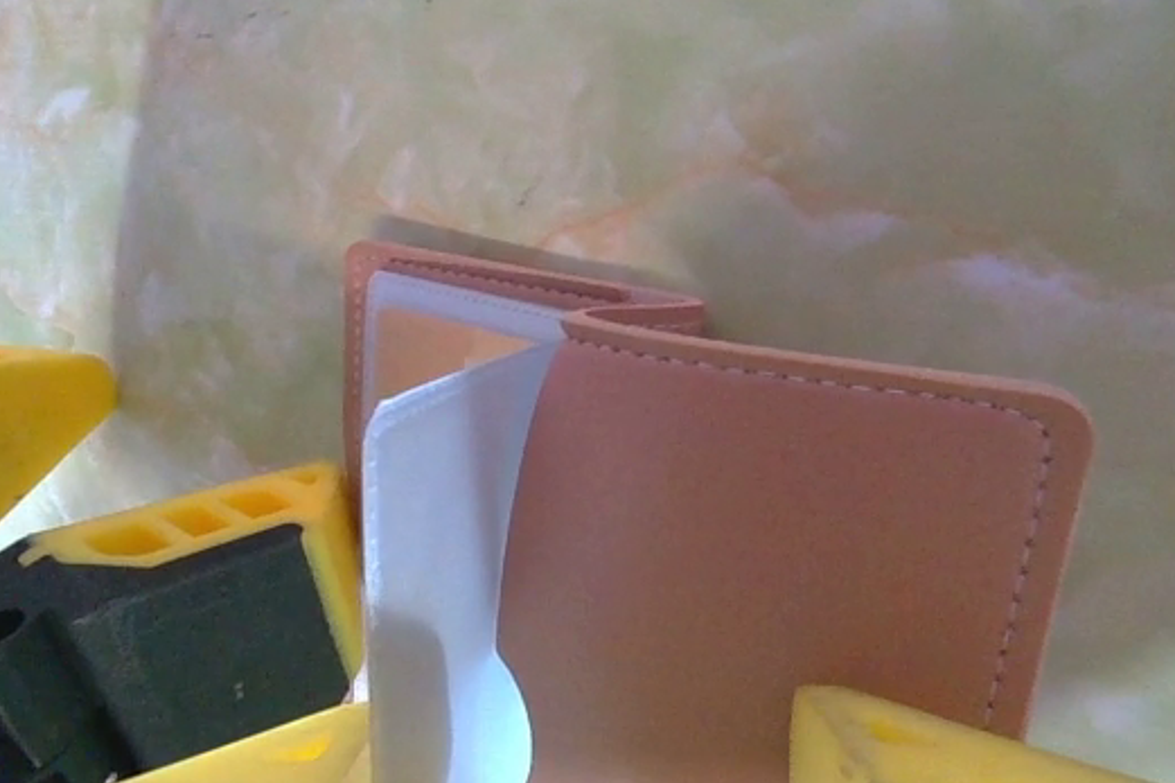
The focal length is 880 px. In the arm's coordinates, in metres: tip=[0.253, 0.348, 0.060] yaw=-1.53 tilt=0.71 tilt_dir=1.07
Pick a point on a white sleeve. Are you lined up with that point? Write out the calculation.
White sleeve: at (440, 617)
Spot straight below the gripper: (669, 686)
Error right in the image ≈ -0.021 m
Error up in the image ≈ 0.010 m
Image right, in the arm's axes = (cos(yaw), sin(yaw)) = (cos(-1.53), sin(-1.53)) = (0.041, -0.999)
Image up, in the arm's axes = (-sin(yaw), cos(yaw)) = (0.999, 0.041)
Move = error right × image right + error up × image up = -0.021 × (0.041, -0.999) + 0.010 × (0.999, 0.041) = (0.009, 0.021) m
Target = tip + move = (0.253, 0.348) + (0.009, 0.021) = (0.262, 0.369) m
Length of the move = √(0.009² + 0.021²) = 0.023 m
Lined up (within 0.02 m)? 0.023 ≥ 0.02, so no
